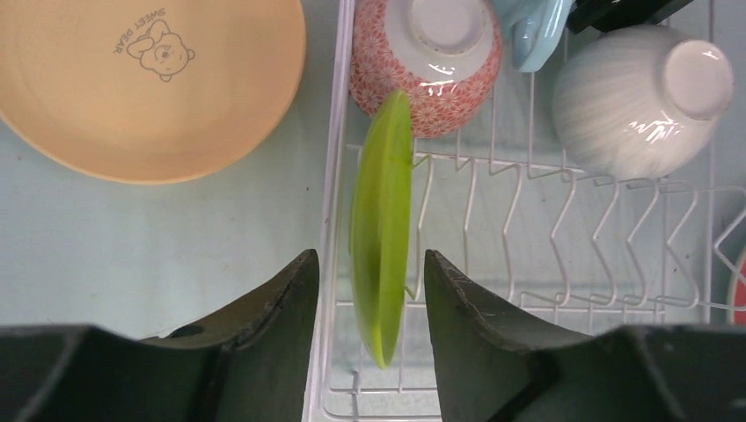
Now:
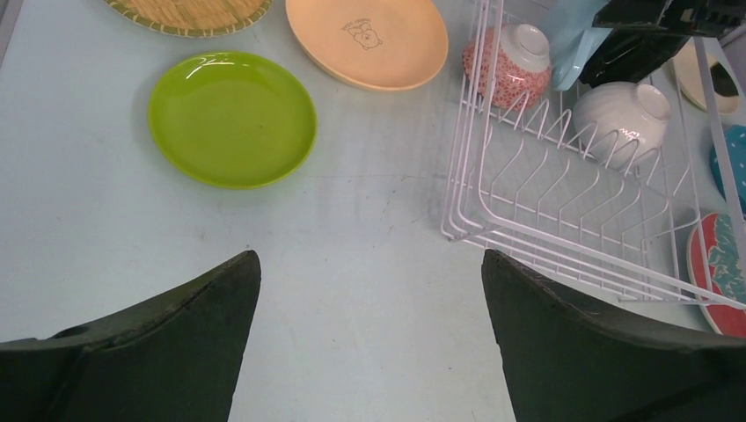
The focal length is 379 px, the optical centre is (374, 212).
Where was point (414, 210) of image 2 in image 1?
hidden
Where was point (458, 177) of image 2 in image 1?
hidden
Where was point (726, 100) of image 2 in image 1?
out of view
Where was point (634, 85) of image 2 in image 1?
[666, 46]
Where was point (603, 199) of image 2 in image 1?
[601, 223]
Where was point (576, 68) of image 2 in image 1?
[549, 34]
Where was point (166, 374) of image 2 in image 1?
on the gripper
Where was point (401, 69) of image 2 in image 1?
[237, 103]
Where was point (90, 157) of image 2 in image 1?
out of view
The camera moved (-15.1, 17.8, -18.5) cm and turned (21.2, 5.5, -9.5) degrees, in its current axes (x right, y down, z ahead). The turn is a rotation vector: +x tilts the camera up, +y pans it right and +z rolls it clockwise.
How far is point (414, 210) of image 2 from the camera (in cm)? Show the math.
Match in image 1: hidden, so can't triangulate
Estimated depth: about 40.2 cm
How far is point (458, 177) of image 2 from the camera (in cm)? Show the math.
Match in image 1: hidden, so can't triangulate
Estimated depth: about 43.6 cm
